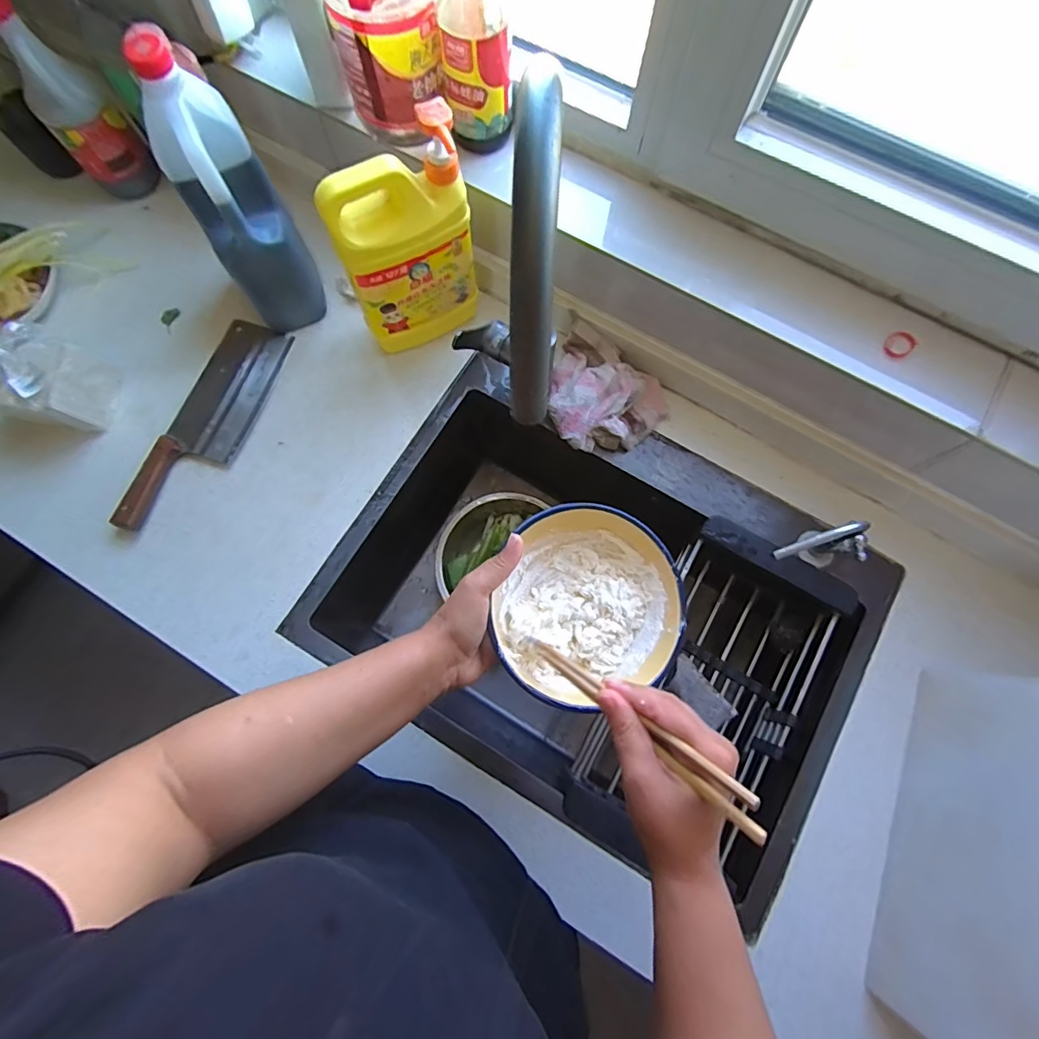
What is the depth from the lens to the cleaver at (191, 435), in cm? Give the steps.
Opposite edges: (267, 328), (136, 532)
Real size parallel to the image plane: about 29.8 cm
Size in the image = sqrt((267 - 136)^2 + (532 - 328)^2) = 242 px
Focal length: about 500 px
Depth = focal length * real size / size in the image = 500 * 29.8 / 242 = 61.6 cm
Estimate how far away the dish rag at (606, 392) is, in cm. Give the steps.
Opposite edges: (557, 342), (657, 426)
Real size parallel to the image plane: about 16.0 cm
Size in the image = sqrt((657 - 557)^2 + (426 - 342)^2) = 131 px
Depth = focal length * real size / size in the image = 500 * 16.0 / 131 = 61.1 cm
